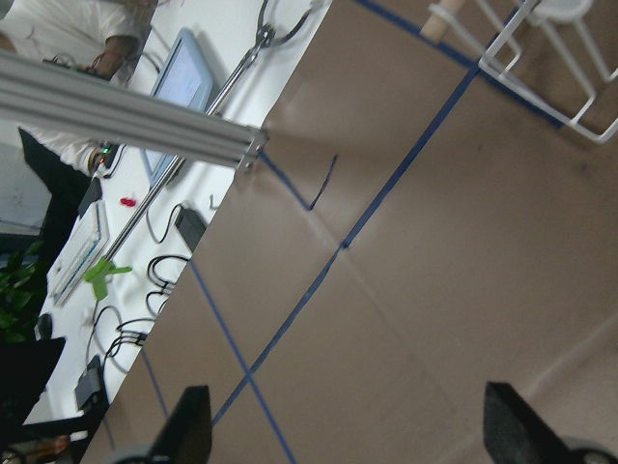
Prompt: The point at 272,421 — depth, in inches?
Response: approximately 23.5 in

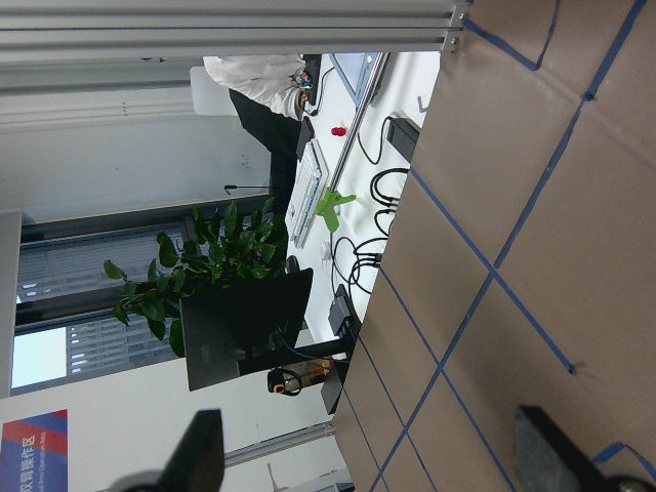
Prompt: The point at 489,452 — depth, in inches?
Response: approximately 28.2 in

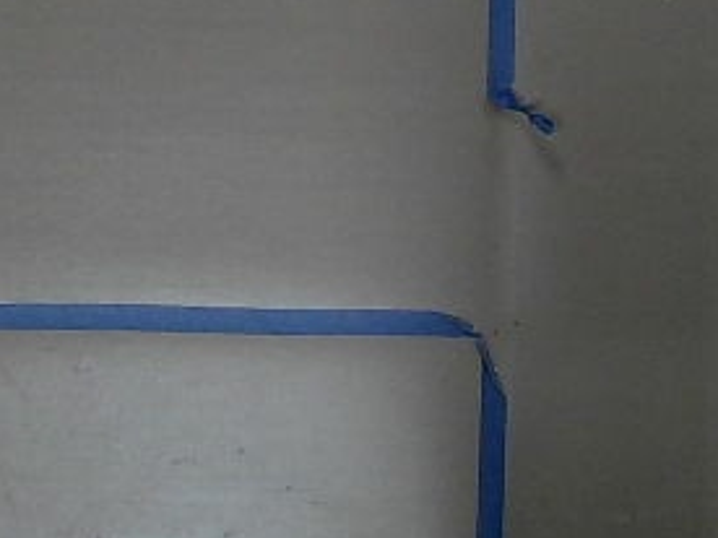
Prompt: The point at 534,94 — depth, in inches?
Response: approximately 17.8 in

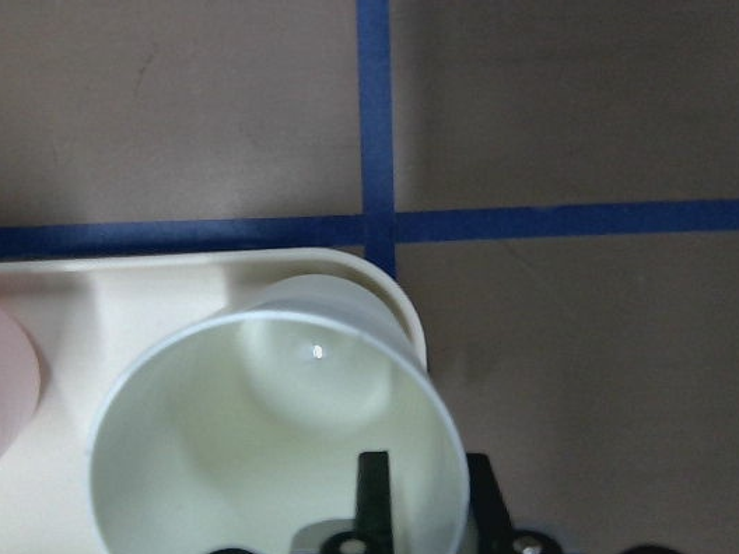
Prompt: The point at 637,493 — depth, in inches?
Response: approximately 8.9 in

